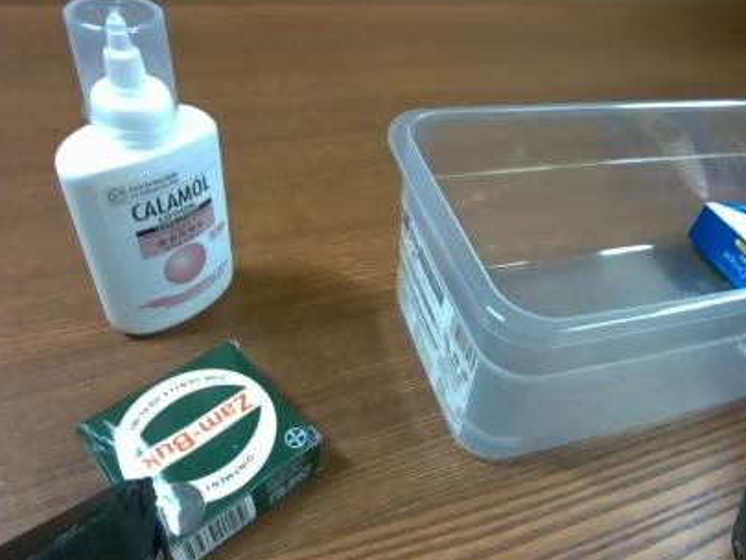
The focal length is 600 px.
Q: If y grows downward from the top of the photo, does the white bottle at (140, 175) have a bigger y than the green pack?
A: No
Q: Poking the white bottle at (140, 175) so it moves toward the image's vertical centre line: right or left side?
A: Left
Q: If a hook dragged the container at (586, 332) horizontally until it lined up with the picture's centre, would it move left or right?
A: Left
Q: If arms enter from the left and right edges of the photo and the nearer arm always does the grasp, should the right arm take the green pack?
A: No
